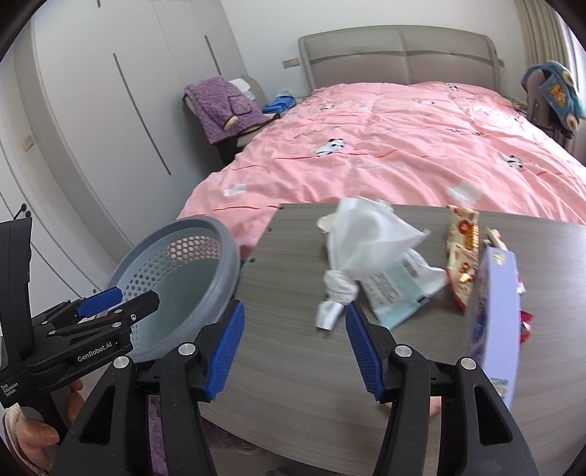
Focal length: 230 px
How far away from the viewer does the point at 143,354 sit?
The point at 143,354 has a depth from the camera of 7.5 inches.

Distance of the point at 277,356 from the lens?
The depth at the point at 277,356 is 7.6 inches.

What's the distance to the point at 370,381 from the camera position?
Relative to the camera, the point at 370,381 sits at a depth of 2.8 inches.

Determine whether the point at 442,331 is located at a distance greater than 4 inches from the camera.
Yes.

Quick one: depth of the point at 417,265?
By my estimate, the point at 417,265 is 7.0 inches from the camera.

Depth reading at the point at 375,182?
Relative to the camera, the point at 375,182 sits at a depth of 18.8 inches.

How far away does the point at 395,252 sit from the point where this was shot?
The point at 395,252 appears at a camera distance of 7.0 inches.

